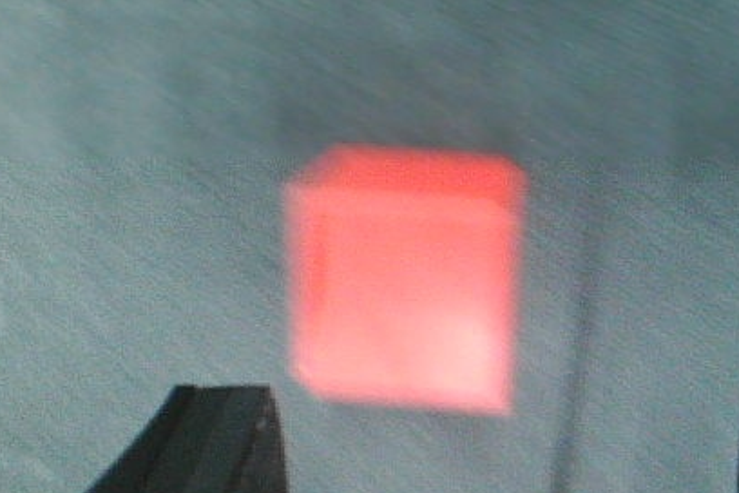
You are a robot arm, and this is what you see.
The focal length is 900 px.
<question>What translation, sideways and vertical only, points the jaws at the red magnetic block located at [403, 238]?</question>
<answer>Left 0.015 metres and up 0.014 metres</answer>
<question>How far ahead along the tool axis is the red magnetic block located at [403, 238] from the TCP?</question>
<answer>About 0.029 metres</answer>
